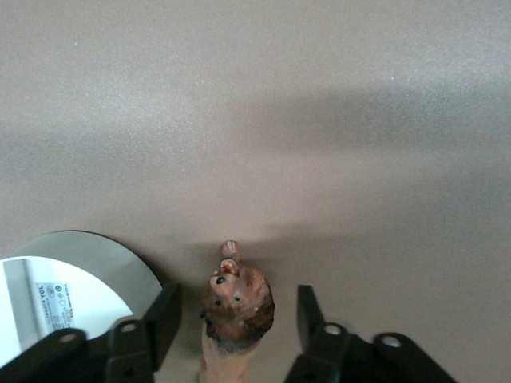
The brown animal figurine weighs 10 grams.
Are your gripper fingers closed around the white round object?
No, the white round object is off to the left and not held between your fingers.
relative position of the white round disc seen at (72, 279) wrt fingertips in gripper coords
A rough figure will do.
3 in left, 1 in up, 0 in back
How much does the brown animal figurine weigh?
10 grams
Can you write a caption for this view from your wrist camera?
A small brown animal figurine sits between two black gripper fingers on a plain surface, with a white round object to the left.
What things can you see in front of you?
I can see a brown animal figurine, a white and grey round object with a label, two black gripper fingers and a plain greyish-beige surface.
